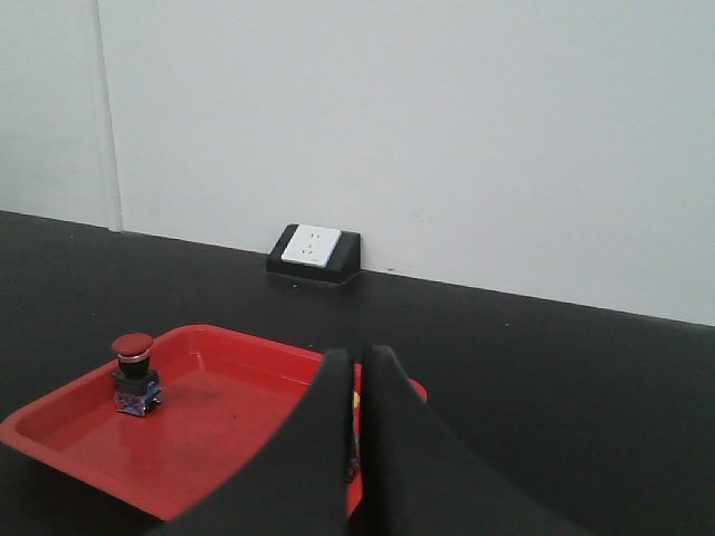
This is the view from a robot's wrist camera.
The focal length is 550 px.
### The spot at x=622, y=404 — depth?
About 610mm.

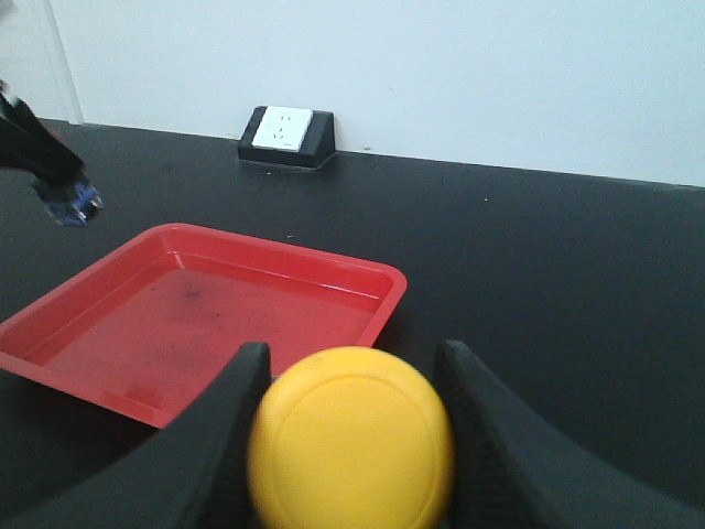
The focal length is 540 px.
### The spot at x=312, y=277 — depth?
About 605mm.

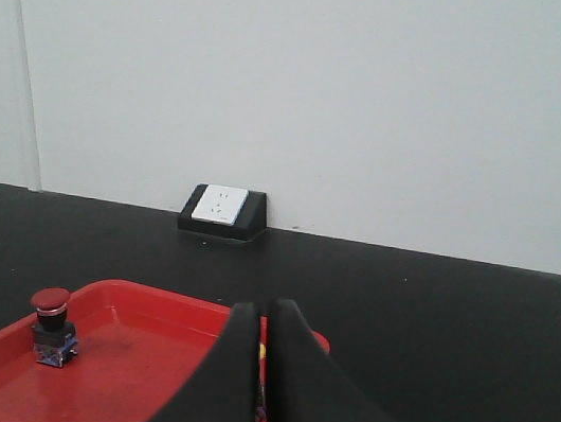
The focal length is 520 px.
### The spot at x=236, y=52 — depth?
About 939mm.

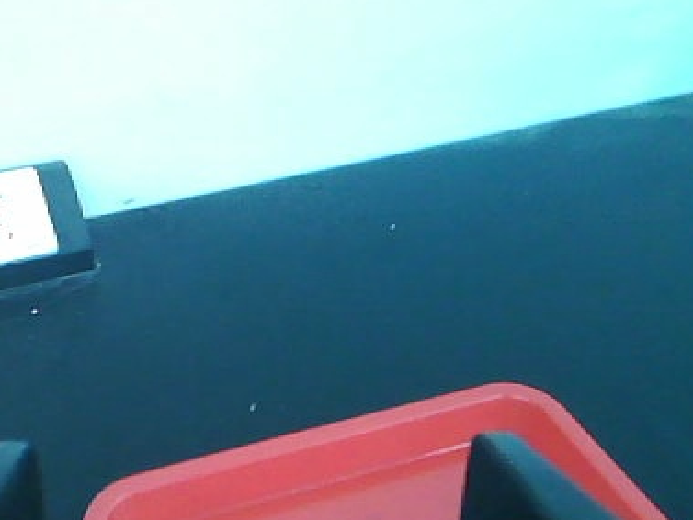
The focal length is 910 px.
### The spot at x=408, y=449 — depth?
About 627mm.

